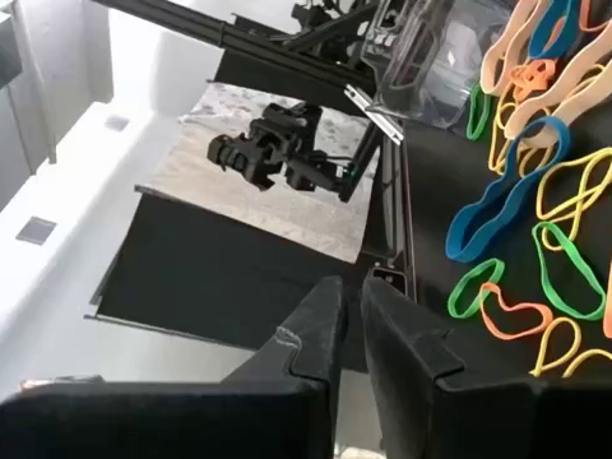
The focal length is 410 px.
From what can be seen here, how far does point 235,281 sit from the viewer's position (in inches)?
114.99

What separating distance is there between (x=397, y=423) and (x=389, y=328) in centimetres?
1.8

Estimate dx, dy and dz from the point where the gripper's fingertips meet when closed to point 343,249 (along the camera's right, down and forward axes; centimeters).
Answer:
(25.8, 12.3, 287.0)

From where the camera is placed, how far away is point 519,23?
39.8cm

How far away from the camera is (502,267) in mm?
329

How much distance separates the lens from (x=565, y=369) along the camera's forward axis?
0.23 meters

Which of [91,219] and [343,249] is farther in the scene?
[91,219]

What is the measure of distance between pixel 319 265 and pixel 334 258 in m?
0.13

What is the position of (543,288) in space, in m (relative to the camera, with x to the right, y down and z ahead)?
(0.162, 0.040, 0.275)

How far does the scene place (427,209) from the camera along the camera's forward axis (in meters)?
0.52

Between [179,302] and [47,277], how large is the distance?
1.27 metres

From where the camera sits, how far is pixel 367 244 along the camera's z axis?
121.59 inches

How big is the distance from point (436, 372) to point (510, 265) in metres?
0.30

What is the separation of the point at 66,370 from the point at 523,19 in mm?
3489

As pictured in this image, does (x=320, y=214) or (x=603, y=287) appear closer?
(x=603, y=287)

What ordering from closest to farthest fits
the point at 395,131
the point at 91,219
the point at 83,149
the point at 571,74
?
the point at 571,74, the point at 395,131, the point at 91,219, the point at 83,149

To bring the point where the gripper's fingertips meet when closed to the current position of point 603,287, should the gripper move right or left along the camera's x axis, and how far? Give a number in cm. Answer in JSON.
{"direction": "right", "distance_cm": 15.4}

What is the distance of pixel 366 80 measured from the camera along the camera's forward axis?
814 mm

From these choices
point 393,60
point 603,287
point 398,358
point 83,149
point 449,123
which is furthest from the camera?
point 83,149

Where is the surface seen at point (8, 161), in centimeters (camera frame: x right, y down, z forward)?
(-241.8, -55.5, 341.2)

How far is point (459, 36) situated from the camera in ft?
1.43

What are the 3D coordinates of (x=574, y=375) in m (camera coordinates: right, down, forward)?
(0.151, 0.082, 0.226)

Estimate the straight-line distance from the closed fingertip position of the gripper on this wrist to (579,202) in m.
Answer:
0.23

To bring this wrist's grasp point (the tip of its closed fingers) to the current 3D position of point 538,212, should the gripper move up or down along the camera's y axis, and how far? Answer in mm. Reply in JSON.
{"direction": "up", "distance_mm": 31}

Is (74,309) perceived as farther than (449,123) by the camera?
Yes

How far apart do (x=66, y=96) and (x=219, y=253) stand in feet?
7.42

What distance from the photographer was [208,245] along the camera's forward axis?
9.867 ft
